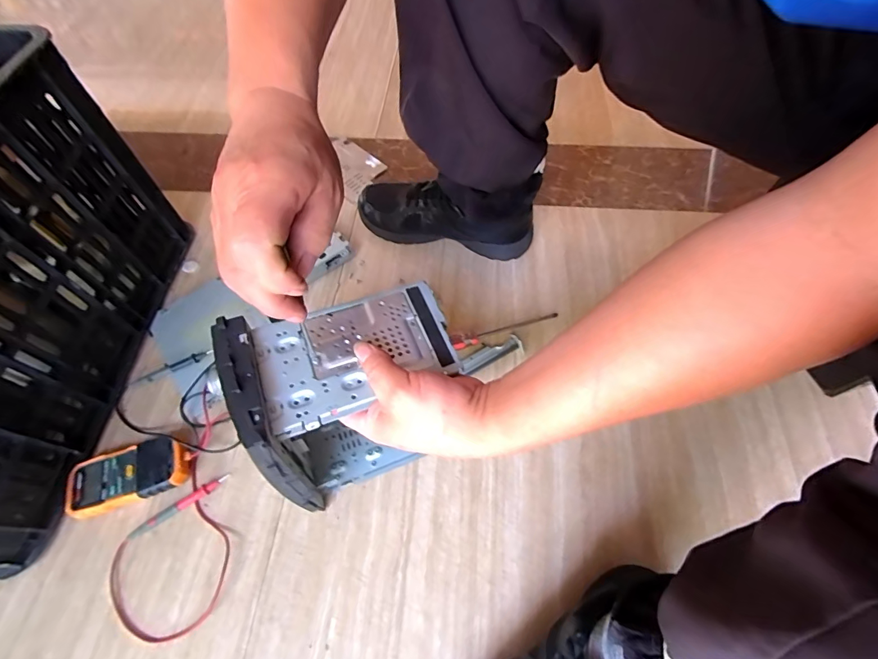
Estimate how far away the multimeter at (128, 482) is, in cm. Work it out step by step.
Edge pixels: (64, 497), (191, 454)
True span ~ 14.8 cm
Span in the image = sqrt((191 - 64)**2 + (497 - 454)**2) = 134 px
Focal length ~ 420 px
Distance = focal length * true span / span in the image = 420 * 14.8 / 134 = 46.4 cm
